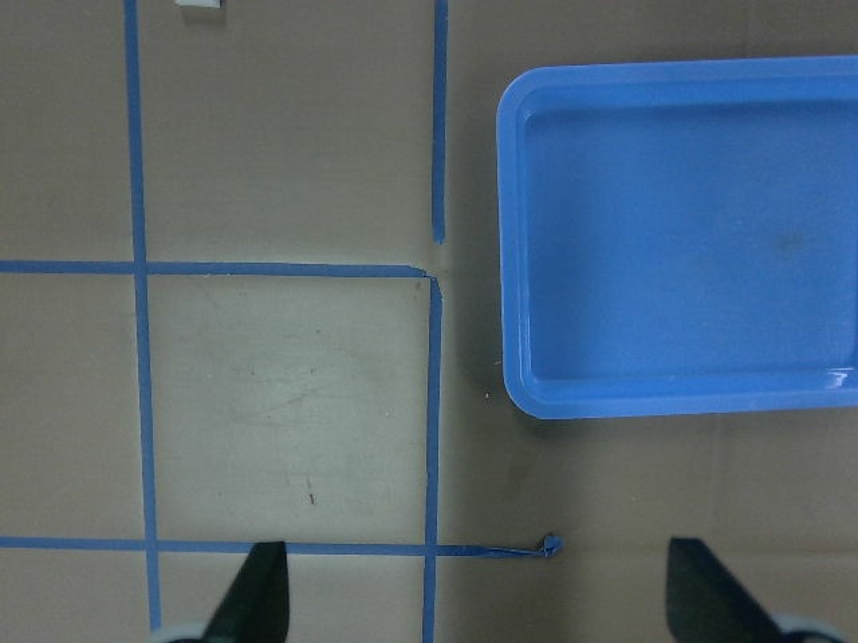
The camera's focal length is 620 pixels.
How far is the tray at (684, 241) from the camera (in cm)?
46.8
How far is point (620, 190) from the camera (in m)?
0.496
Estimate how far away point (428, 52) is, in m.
0.486
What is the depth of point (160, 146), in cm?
49.5
